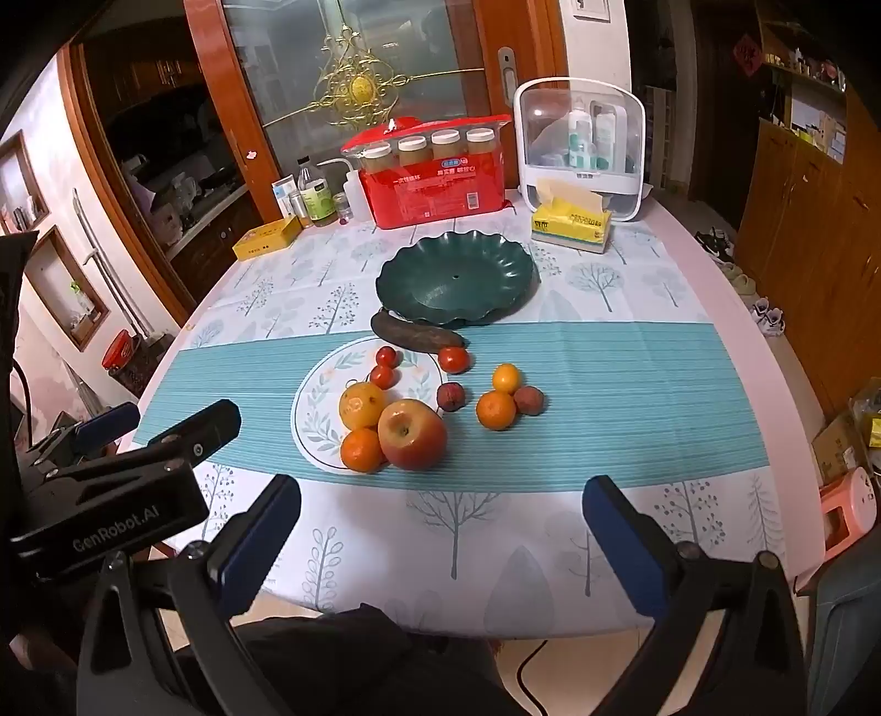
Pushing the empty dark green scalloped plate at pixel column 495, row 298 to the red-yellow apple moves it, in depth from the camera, closer
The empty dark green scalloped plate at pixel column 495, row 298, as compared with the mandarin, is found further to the right in the image.
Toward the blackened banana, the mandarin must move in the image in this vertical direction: up.
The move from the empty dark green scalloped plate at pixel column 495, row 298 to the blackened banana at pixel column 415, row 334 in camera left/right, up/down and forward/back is 10.7 centimeters left, 5.6 centimeters down and 4.0 centimeters back.
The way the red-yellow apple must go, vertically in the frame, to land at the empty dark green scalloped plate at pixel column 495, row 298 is up.
